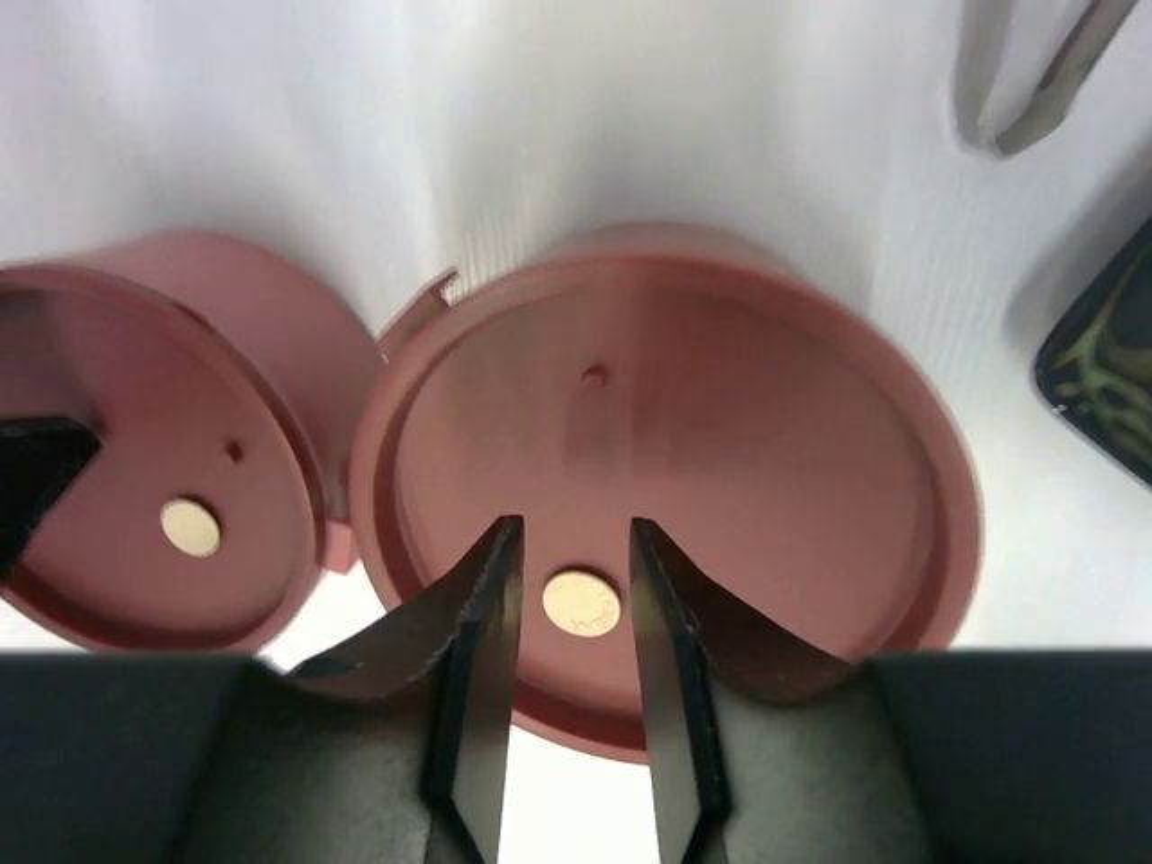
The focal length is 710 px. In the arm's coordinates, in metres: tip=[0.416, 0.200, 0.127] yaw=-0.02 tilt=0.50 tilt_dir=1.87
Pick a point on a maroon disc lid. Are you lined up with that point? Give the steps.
Maroon disc lid: pixel (645, 373)
Going straight down, the gripper lands at: (591, 484)
Gap right in the picture ≈ 0.013 m
Gap up in the picture ≈ 0.030 m
Picture right, in the arm's axes = (cos(yaw), sin(yaw)) = (cos(-0.02), sin(-0.02)) = (1.000, -0.020)
Picture up, in the arm's axes = (-sin(yaw), cos(yaw)) = (0.020, 1.000)
Move = gap right × picture right + gap up × picture up = 0.013 × (1.000, -0.020) + 0.030 × (0.020, 1.000) = (0.014, 0.030) m
New position = tip + move = (0.416, 0.200) + (0.014, 0.030) = (0.430, 0.230) m
Distance to move = √(0.014² + 0.030²) = 0.033 m
Lined up (within 0.02 m)? 0.033 ≥ 0.02, so no
